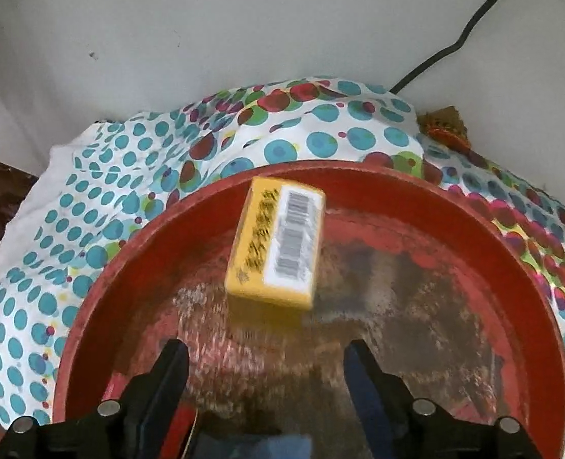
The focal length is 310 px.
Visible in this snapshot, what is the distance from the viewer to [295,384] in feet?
0.536

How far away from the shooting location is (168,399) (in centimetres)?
8.0

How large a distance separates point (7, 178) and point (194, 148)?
3.788 feet

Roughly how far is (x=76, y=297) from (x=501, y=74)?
48.7 centimetres

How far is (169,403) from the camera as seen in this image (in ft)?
0.261

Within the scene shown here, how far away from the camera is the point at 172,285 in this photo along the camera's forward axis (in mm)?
186

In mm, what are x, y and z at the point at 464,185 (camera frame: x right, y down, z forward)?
(177, -47, 269)

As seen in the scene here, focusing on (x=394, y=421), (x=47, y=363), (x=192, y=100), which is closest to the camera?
(x=394, y=421)

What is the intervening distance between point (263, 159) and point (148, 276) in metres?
0.116

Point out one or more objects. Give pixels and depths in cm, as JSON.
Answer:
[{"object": "red basin", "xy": [523, 286], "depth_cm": 18.0}]

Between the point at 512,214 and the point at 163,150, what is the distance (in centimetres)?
43.4

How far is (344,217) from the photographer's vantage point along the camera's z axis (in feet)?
0.751

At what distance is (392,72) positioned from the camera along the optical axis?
0.287 m

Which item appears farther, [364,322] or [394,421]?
[364,322]

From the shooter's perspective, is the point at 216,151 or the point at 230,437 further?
the point at 216,151

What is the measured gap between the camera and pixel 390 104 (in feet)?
0.929

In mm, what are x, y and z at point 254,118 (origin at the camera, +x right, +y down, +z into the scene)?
(-24, -97, 262)

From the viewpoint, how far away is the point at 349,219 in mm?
229
